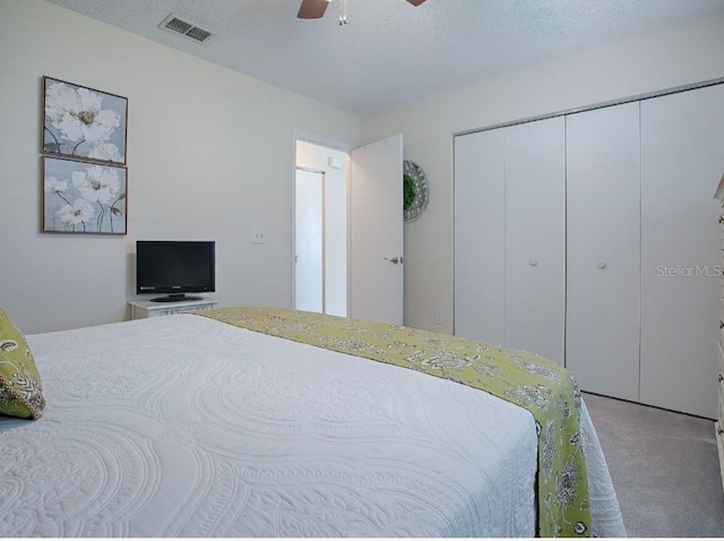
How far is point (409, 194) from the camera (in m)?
3.86
